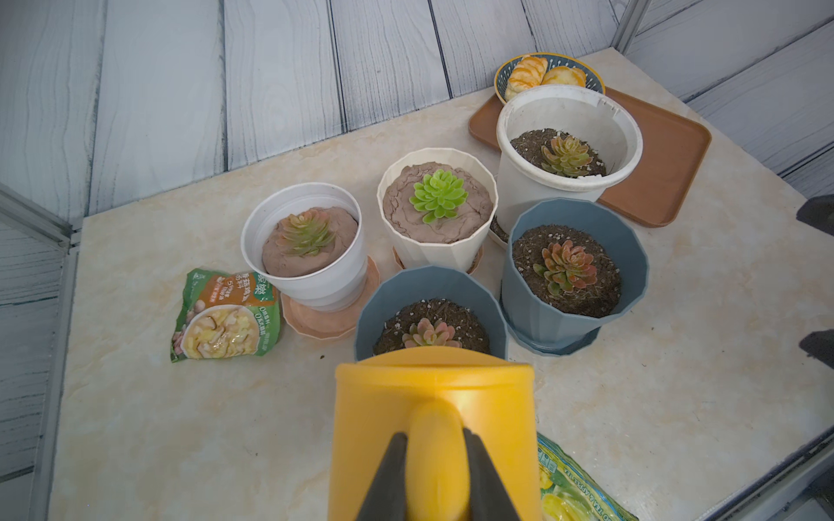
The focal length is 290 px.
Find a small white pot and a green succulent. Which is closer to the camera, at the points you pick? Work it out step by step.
Small white pot: pixel (571, 109), depth ≈ 39.3 cm
Green succulent: pixel (441, 194), depth ≈ 32.4 cm
Compare the depths: 32.4 < 39.3
Closer: green succulent
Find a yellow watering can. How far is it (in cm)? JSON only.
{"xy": [435, 449], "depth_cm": 6.3}
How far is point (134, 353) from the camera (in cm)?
38.5
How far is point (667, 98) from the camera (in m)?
0.60
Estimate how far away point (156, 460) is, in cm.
32.9
